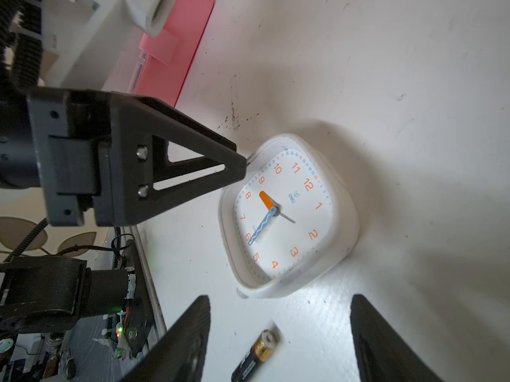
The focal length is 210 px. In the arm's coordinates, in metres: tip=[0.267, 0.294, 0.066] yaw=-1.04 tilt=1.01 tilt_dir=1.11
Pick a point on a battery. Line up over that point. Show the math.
Battery: pixel (258, 352)
Spot straight below the gripper: (336, 296)
Gap right in the image: about -0.062 m
Gap up in the image: about -0.040 m
Image right, in the arm's axes = (cos(yaw), sin(yaw)) = (cos(-1.04), sin(-1.04)) = (0.506, -0.862)
Image up, in the arm's axes = (-sin(yaw), cos(yaw)) = (0.862, 0.506)
Move = gap right * image right + gap up * image up = -0.062 * (0.506, -0.862) + (-0.040) * (0.862, 0.506) = (-0.066, 0.033) m
New position = tip + move = (0.267, 0.294) + (-0.066, 0.033) = (0.201, 0.327) m
Length of the move = sqrt((-0.066)^2 + 0.033^2) = 0.074 m
Lined up before the move (within 0.02 m)? 0.074 >= 0.02, so no
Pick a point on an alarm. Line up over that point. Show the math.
Alarm: pixel (284, 215)
Spot straight below the gripper: (336, 296)
Gap right in the image: about -0.023 m
Gap up in the image: about 0.050 m
Image right, in the arm's axes = (cos(yaw), sin(yaw)) = (cos(-1.04), sin(-1.04)) = (0.506, -0.862)
Image up, in the arm's axes = (-sin(yaw), cos(yaw)) = (0.862, 0.506)
Move = gap right * image right + gap up * image up = -0.023 * (0.506, -0.862) + 0.050 * (0.862, 0.506) = (0.031, 0.045) m
New position = tip + move = (0.267, 0.294) + (0.031, 0.045) = (0.298, 0.339) m
Length of the move = sqrt(0.031^2 + 0.045^2) = 0.055 m
Lined up before the move (within 0.02 m)? 0.055 >= 0.02, so no
